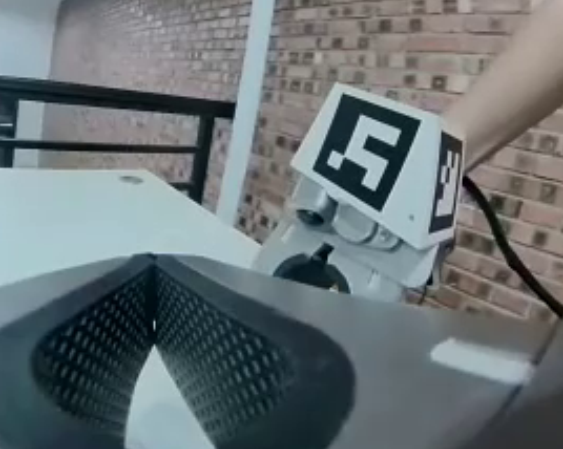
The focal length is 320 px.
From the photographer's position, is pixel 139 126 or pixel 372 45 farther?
pixel 139 126

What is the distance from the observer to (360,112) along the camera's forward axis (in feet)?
0.572

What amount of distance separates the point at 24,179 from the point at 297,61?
1127 millimetres

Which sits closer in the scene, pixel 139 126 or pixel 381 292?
pixel 381 292

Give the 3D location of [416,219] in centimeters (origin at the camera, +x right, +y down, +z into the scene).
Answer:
(6.6, 0.0, 16.8)

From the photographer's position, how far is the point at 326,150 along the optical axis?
18.9 cm

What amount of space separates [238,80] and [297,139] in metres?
0.471

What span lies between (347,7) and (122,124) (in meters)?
2.079

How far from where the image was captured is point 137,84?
2.135 m

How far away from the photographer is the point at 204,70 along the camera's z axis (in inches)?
63.59

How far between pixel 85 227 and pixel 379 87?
1022 millimetres

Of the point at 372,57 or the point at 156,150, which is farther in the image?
the point at 156,150

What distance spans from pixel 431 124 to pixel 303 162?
7.4 cm

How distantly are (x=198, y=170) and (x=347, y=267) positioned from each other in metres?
1.331

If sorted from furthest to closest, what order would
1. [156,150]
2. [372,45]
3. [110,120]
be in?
[110,120] > [156,150] > [372,45]

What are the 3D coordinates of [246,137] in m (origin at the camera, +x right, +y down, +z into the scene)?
(-0.130, -0.349, 1.289)

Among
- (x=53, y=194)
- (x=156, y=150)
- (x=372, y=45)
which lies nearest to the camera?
(x=53, y=194)

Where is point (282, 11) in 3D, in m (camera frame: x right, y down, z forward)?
(0.067, -0.913, 1.232)

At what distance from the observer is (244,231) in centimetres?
159.2

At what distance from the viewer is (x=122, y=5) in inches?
86.04

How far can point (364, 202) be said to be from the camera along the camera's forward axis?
0.179 metres

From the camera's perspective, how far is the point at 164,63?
6.082 ft

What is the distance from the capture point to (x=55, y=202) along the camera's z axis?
53.5 centimetres
